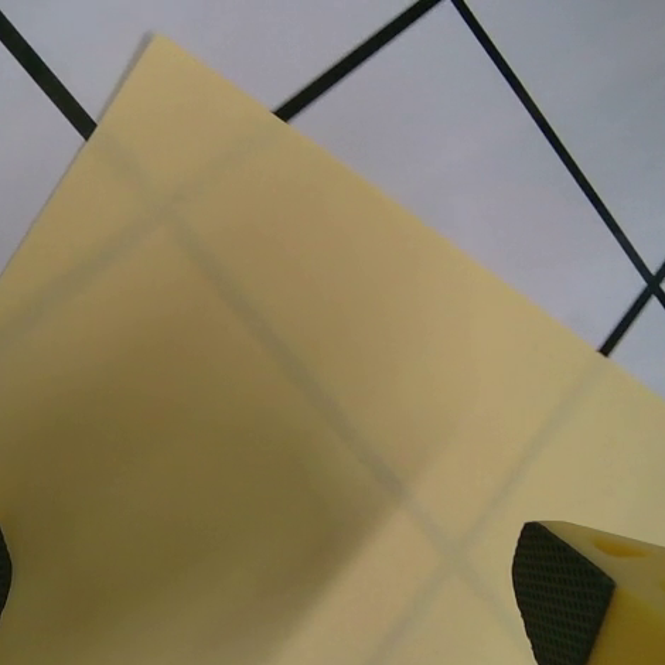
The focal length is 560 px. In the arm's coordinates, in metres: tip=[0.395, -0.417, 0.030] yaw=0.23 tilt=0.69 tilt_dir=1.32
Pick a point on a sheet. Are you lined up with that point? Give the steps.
Sheet: at (269, 398)
Spot straight below the gripper: (228, 528)
Gap right in the picture ≈ 0.008 m
Gap up in the picture ≈ 0.026 m
Picture right, in the arm's axes = (cos(yaw), sin(yaw)) = (cos(0.23), sin(0.23)) = (0.974, 0.228)
Picture up, in the arm's axes = (-sin(yaw), cos(yaw)) = (-0.228, 0.974)
Move = gap right × picture right + gap up × picture up = 0.008 × (0.974, 0.228) + 0.026 × (-0.228, 0.974) = (0.002, 0.027) m
Target = tip + move = (0.395, -0.417) + (0.002, 0.027) = (0.397, -0.390) m
Length of the move = √(0.002² + 0.027²) = 0.027 m
Lined up (within 0.02 m)? 0.027 ≥ 0.02, so no
